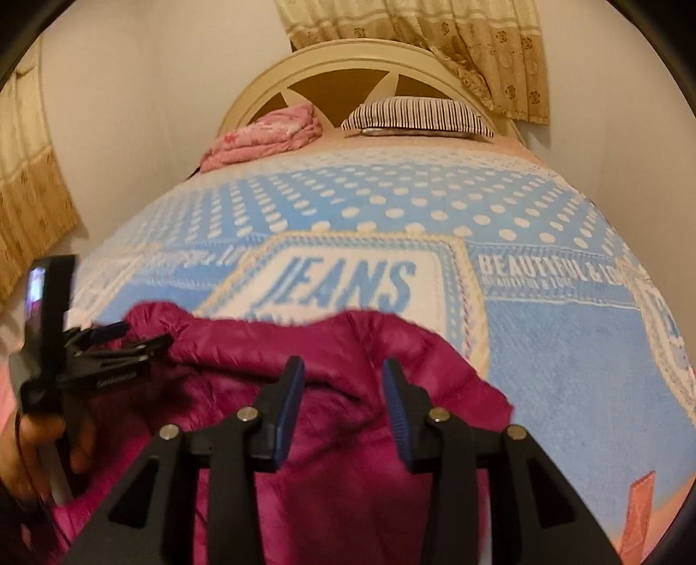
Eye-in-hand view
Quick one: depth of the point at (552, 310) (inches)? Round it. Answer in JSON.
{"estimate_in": 8}
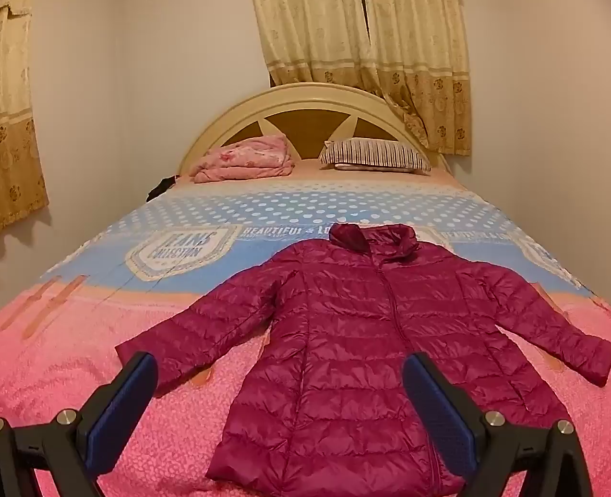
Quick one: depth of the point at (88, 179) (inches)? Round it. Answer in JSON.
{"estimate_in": 61}
